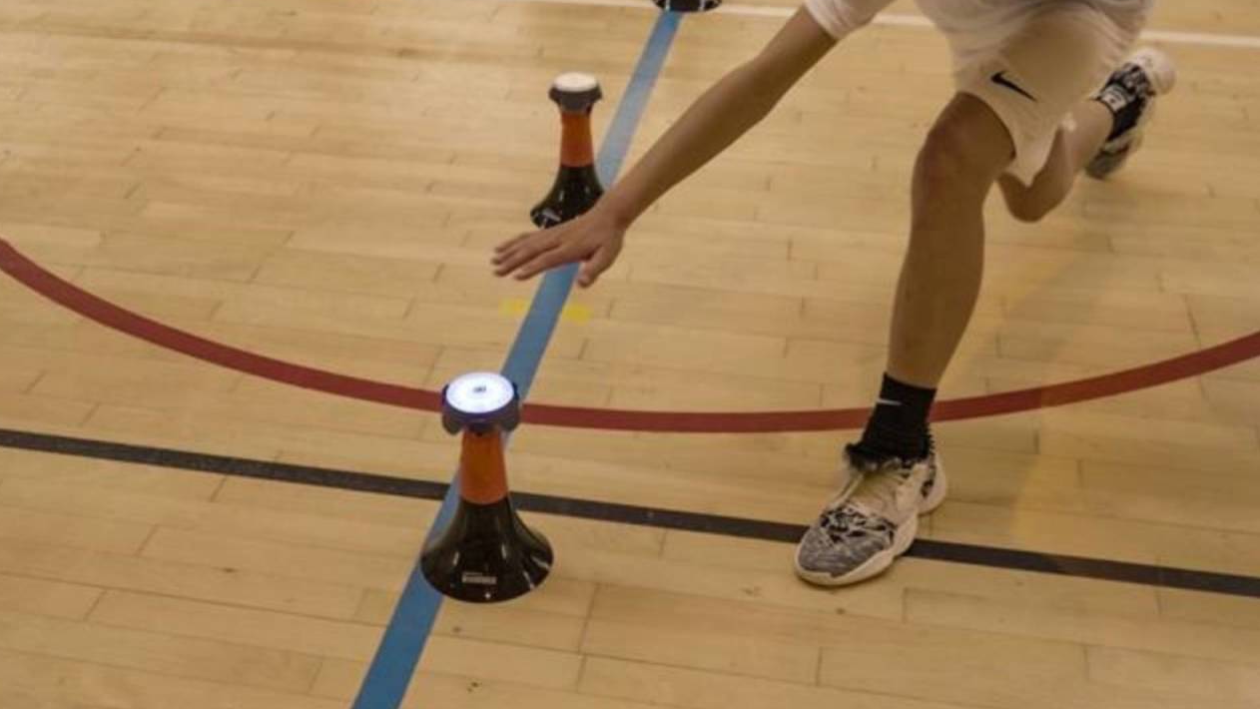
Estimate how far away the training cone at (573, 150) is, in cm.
378.1
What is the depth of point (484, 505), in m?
2.615
